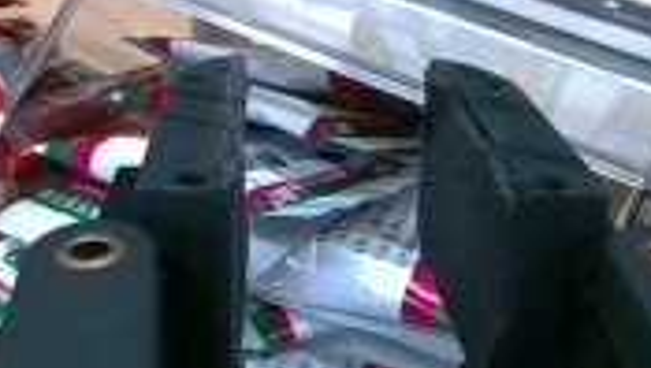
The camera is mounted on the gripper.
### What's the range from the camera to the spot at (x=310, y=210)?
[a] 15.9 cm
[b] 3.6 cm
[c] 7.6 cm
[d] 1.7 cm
a

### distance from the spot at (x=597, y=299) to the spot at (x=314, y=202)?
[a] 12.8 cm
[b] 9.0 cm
b

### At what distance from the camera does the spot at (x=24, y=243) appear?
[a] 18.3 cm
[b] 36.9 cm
a

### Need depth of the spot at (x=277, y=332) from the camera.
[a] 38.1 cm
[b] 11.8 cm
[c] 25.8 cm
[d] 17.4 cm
d

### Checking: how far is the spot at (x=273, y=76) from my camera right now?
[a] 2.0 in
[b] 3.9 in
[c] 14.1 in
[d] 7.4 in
d

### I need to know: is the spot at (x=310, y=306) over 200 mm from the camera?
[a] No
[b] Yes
a

